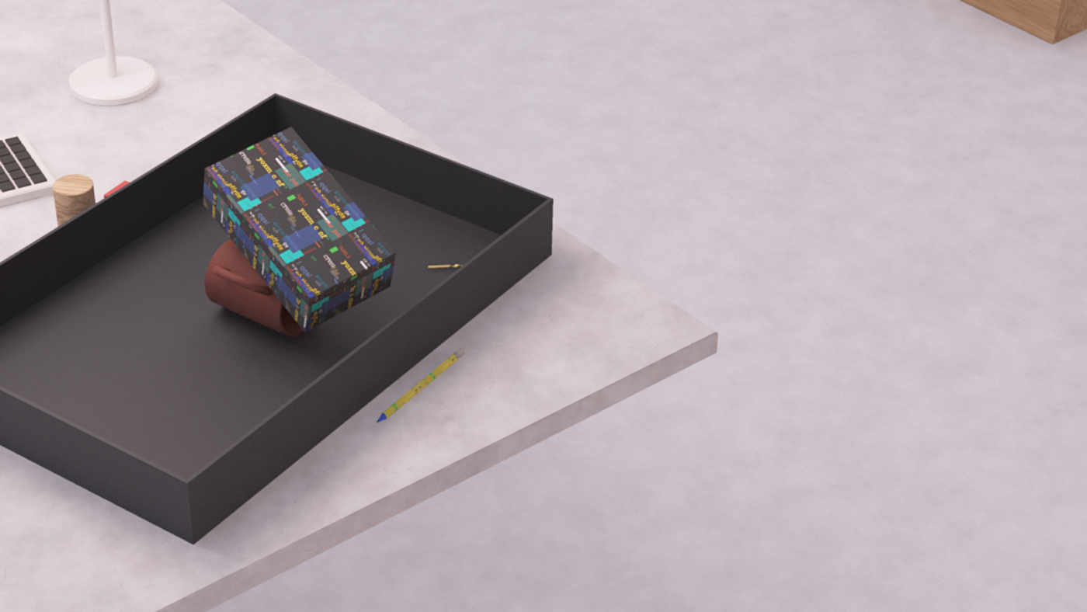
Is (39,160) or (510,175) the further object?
(510,175)

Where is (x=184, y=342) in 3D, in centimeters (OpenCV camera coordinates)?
(-37.8, 3.9, 221.1)

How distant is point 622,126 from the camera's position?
3.886m

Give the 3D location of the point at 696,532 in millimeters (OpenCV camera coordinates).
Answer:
(217, 320, 2965)

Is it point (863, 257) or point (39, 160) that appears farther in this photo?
point (863, 257)

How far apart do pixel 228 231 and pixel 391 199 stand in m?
0.303

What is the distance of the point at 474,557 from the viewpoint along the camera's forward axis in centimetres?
291.2

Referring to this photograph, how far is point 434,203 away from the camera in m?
2.431

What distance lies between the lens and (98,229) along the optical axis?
2.309 m

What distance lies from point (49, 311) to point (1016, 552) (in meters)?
1.421

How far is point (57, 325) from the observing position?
87.90 inches

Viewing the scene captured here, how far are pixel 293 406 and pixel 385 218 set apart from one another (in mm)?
446

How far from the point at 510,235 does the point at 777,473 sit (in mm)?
945

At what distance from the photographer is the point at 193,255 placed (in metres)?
2.347

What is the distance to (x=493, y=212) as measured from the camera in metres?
2.383

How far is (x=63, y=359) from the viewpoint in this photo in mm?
2182

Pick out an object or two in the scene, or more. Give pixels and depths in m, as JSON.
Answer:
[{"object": "pen", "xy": [421, 384], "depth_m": 2.155}]

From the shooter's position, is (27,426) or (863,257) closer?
(27,426)
